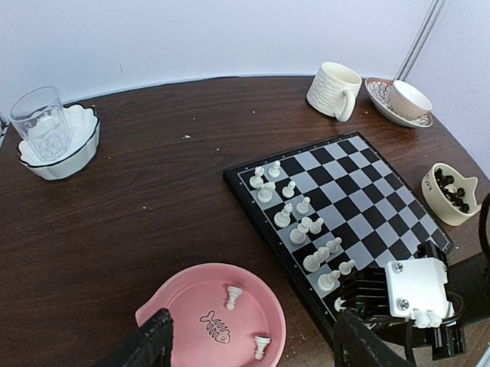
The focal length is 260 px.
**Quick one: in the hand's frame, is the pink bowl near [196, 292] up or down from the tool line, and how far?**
0.110 m down

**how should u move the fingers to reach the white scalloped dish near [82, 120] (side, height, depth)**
0.279 m to the left / 0.049 m up / 0.297 m forward

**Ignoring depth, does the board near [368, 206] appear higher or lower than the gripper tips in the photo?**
higher

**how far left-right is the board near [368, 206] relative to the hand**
0.166 m to the right

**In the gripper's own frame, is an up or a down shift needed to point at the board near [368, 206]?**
down

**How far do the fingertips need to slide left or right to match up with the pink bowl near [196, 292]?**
0.059 m to the left

